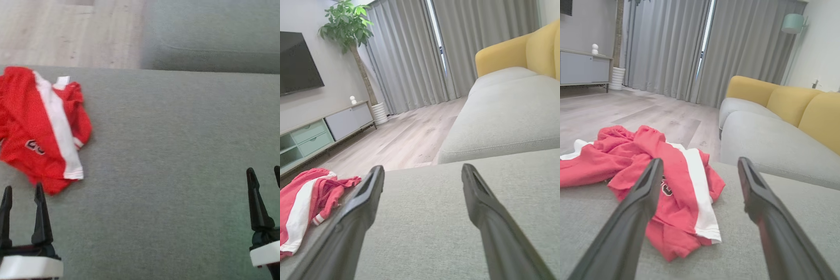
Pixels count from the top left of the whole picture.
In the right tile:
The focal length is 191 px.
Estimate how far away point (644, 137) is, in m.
0.339
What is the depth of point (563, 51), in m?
1.791
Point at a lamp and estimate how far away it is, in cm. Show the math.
Position in the image: (792, 23)
Opposite edges: (782, 22), (803, 25)
Size in the image = √((803 − 782)² + (25 − 22)²) = 21 px
True size ≈ 28.5 cm
Depth = focal length × true size / size in the image = 191 × 28.5 / 21 = 259.2 cm
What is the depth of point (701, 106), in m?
3.353
